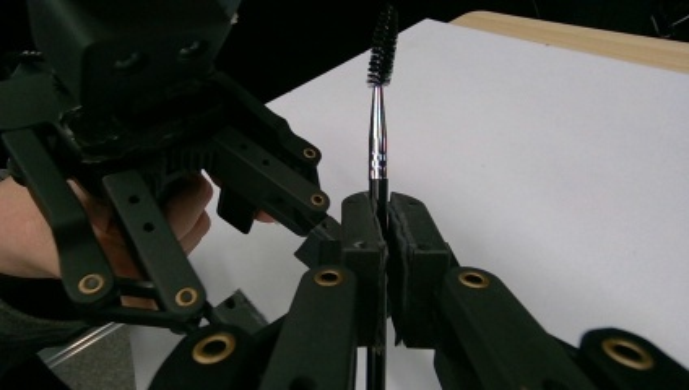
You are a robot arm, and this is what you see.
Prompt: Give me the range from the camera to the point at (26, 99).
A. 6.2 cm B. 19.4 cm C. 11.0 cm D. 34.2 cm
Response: C.

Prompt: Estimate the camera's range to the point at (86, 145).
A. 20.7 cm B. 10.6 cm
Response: B.

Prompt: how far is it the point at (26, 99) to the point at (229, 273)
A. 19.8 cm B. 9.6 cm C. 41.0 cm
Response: A.

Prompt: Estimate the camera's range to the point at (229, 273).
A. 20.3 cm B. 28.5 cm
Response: B.

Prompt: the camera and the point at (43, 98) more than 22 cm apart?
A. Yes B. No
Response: B.

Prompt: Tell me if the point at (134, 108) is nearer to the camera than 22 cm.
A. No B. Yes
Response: B.

